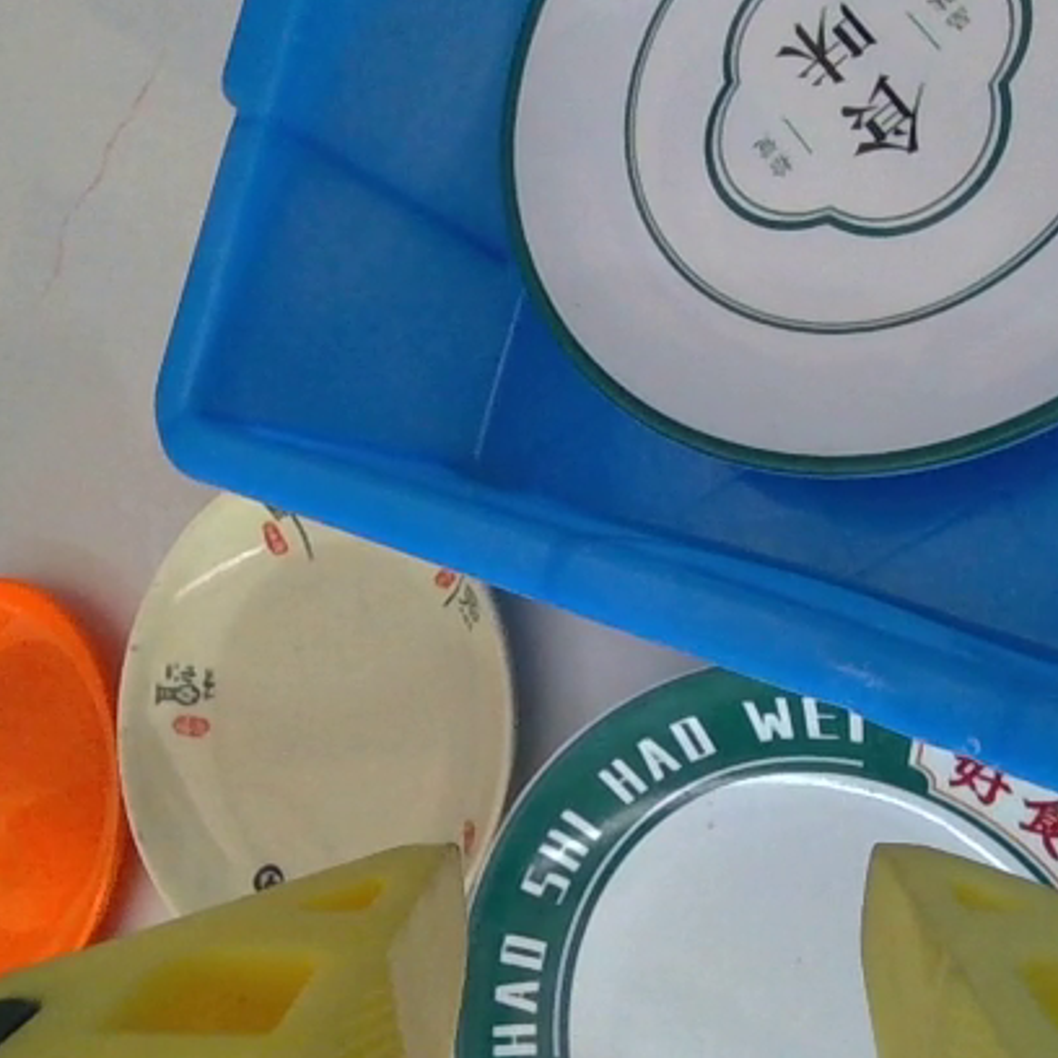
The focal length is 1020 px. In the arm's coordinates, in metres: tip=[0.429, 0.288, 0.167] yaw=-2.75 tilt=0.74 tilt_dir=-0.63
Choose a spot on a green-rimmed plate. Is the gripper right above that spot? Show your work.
Green-rimmed plate: at (882, 182)
Spot straight below the gripper: (943, 776)
Error right in the picture ≈ -0.006 m
Error up in the picture ≈ 0.131 m
Picture right, in the arm's axes = (cos(yaw), sin(yaw)) = (cos(-2.75), sin(-2.75)) = (-0.924, -0.382)
Picture up, in the arm's axes = (-sin(yaw), cos(yaw)) = (0.382, -0.924)
Move = error right · picture right + error up · picture up = -0.006 · (-0.924, -0.382) + 0.131 · (0.382, -0.924) = (0.056, -0.119) m
New position = tip + move = (0.429, 0.288) + (0.056, -0.119) = (0.485, 0.169) m
Length of the move = √(0.056² + (-0.119)²) = 0.132 m
Lined up (within 0.02 m)? 0.132 ≥ 0.02, so no
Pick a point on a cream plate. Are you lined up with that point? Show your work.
Cream plate: at (320, 675)
Spot straight below the gripper: (943, 776)
Error right in the picture ≈ -0.186 m
Error up in the picture ≈ 0.021 m
Picture right, in the arm's axes = (cos(yaw), sin(yaw)) = (cos(-2.75), sin(-2.75)) = (-0.924, -0.382)
Picture up, in the arm's axes = (-sin(yaw), cos(yaw)) = (0.382, -0.924)
Move = error right · picture right + error up · picture up = -0.186 · (-0.924, -0.382) + 0.021 · (0.382, -0.924) = (0.180, 0.052) m
New position = tip + move = (0.429, 0.288) + (0.180, 0.052) = (0.609, 0.340) m
Length of the move = √(0.180² + 0.052²) = 0.187 m
Lined up (within 0.02 m)? 0.187 ≥ 0.02, so no
